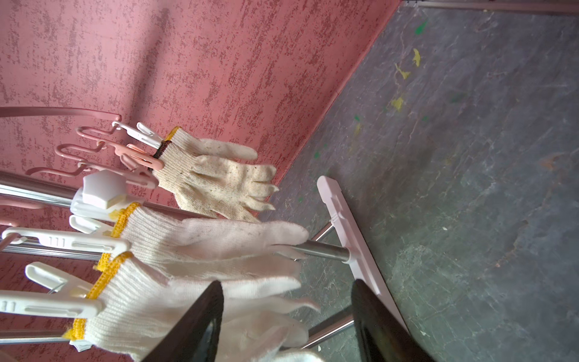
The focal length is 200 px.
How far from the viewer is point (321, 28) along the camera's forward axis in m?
0.52

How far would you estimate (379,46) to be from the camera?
52.3 cm

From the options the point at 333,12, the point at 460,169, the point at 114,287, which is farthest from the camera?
the point at 333,12

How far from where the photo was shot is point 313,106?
640mm

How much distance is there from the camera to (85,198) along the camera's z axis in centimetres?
16.8

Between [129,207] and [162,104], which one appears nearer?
[129,207]

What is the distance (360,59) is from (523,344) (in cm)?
59.9

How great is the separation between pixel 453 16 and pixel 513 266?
1.339 ft

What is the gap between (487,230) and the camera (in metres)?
0.26

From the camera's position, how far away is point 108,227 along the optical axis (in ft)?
0.60

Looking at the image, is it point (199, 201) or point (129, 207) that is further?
point (199, 201)

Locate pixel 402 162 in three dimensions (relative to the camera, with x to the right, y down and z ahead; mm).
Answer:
(219, -25, 383)

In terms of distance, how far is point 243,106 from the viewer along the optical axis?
591 mm

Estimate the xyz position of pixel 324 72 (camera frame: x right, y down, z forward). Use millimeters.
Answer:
(110, -283, 588)

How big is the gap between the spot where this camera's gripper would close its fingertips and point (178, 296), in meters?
0.14

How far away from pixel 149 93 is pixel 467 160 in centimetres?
67.7

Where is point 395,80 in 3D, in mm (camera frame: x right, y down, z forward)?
(242, -199, 450)

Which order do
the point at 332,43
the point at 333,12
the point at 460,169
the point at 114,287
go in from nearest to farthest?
the point at 114,287, the point at 460,169, the point at 333,12, the point at 332,43

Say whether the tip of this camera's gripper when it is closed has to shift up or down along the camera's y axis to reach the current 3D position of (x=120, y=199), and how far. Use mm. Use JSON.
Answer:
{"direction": "up", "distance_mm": 32}

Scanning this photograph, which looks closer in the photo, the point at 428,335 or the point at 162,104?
the point at 428,335

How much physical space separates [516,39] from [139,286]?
1.788ft

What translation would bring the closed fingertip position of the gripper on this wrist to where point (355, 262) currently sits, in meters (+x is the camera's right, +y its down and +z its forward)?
(0.120, 0.089, 0.260)

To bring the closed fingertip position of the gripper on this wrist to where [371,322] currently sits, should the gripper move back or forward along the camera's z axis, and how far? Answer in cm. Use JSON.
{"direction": "back", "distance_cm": 2.2}

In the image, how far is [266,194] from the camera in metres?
0.31

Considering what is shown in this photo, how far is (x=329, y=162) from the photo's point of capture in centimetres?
56.1

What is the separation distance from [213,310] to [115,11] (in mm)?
596

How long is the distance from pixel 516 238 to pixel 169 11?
2.267ft
